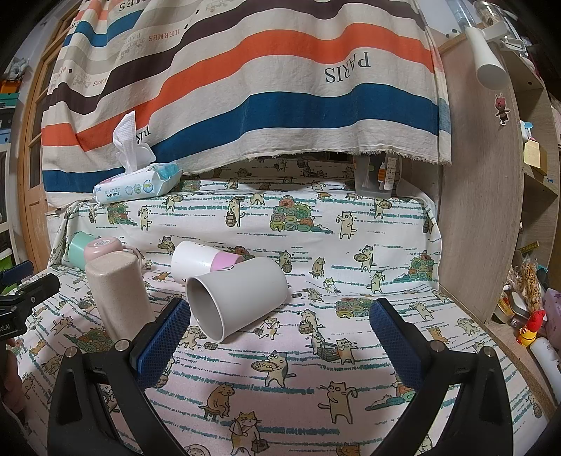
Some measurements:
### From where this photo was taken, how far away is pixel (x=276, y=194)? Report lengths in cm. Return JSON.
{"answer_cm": 37.6}

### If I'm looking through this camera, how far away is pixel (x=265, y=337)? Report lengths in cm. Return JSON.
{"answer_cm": 24.3}

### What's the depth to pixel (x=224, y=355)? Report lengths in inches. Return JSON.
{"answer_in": 8.2}

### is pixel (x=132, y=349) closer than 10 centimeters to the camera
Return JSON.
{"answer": true}

